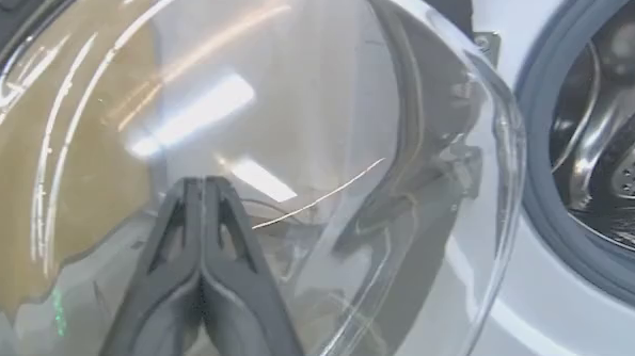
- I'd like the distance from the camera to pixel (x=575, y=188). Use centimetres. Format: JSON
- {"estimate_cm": 83.7}
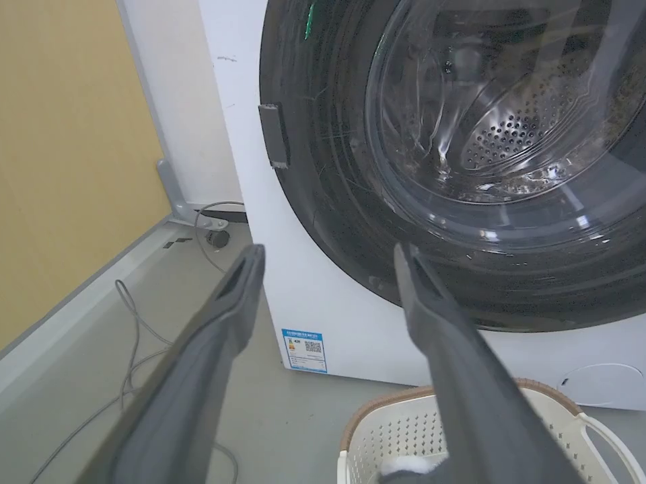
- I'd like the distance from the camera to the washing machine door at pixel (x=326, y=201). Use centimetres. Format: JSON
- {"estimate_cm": 35.0}
